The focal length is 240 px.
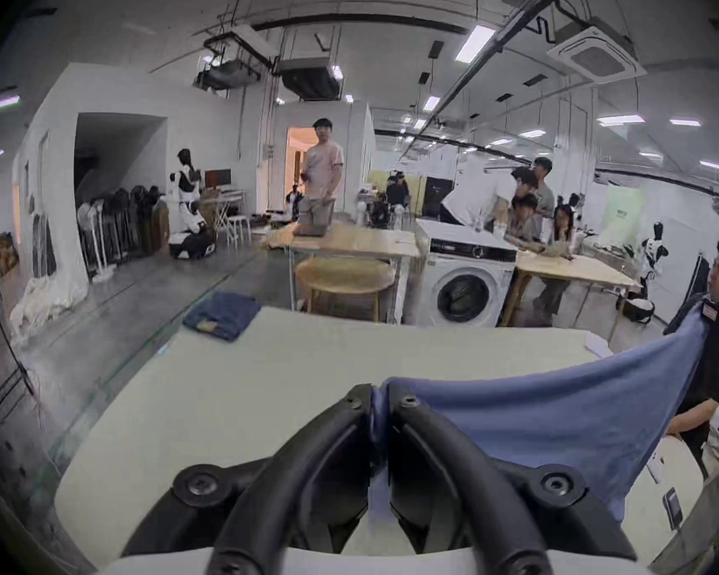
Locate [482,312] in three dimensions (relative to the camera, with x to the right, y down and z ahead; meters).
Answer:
(0.803, 0.168, 1.459)

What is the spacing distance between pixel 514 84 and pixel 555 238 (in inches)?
280.45

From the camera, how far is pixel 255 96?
4.165 m

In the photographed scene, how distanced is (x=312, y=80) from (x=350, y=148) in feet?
6.477

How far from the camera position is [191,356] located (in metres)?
0.666

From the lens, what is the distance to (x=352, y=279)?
5.560 feet

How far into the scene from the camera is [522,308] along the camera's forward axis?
2373 mm

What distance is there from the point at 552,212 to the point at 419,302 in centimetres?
197.9

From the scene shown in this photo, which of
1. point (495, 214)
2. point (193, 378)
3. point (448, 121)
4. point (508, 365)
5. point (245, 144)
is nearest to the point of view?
point (193, 378)

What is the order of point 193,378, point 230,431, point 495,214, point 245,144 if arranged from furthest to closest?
point 245,144, point 495,214, point 193,378, point 230,431

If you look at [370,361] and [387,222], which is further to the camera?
[387,222]

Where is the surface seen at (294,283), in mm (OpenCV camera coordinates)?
(-482, -27, 1775)

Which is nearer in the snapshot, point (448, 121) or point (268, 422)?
point (268, 422)

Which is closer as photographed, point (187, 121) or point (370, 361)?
point (370, 361)

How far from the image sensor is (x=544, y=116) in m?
4.388

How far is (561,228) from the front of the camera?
1.770 metres

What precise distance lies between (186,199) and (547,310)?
15.160ft

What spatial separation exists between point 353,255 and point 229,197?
3880 millimetres

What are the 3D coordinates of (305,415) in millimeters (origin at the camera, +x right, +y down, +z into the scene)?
(-140, 325, 554)

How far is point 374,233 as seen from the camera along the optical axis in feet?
5.610

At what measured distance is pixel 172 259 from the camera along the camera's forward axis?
2.957 m

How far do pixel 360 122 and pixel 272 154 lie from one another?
2355 mm

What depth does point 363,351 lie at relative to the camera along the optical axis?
0.822m
